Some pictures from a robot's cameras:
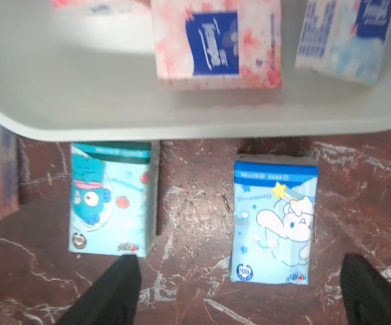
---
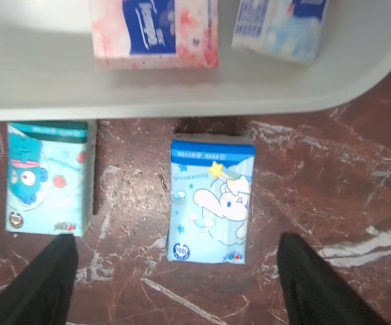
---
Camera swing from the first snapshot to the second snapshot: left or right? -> right
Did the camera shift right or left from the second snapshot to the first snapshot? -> left
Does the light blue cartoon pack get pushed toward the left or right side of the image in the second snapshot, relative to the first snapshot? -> left
